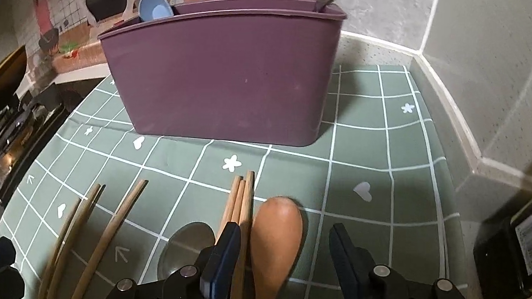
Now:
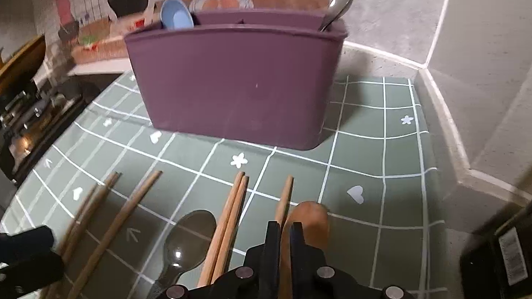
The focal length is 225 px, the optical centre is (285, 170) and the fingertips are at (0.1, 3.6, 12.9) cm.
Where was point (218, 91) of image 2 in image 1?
[204, 87]
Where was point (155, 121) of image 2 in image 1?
[138, 126]
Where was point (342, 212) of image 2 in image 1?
[351, 212]
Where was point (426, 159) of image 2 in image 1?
[433, 148]
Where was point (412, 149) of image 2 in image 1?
[417, 139]
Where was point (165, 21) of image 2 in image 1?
[144, 16]
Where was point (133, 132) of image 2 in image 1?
[115, 140]
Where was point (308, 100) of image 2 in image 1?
[306, 91]
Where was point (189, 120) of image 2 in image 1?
[174, 122]
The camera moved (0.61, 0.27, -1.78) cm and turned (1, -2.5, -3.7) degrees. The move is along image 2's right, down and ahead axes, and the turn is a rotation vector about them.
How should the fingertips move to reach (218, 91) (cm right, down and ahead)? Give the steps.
In image 1: (204, 87)
Lens distortion: too large to triangulate
Estimated depth: about 16.3 cm
Right of the camera: about -5.2 cm
Down from the camera: about -6.2 cm
From the fingertips = (right, down, depth) - fingertips = (-5.2, -6.2, 16.3) - (0.1, 3.6, 12.9) = (-5.3, -9.8, 3.4) cm
Between the fingers? no
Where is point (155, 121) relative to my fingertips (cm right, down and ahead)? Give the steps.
In image 1: (138, 126)
Lens distortion: too large to triangulate
Estimated depth: about 20.0 cm
Right of the camera: about -13.4 cm
Down from the camera: about -5.0 cm
From the fingertips = (right, down, depth) - fingertips = (-13.4, -5.0, 20.0) - (0.1, 3.6, 12.9) = (-13.5, -8.6, 7.1) cm
Between the fingers? no
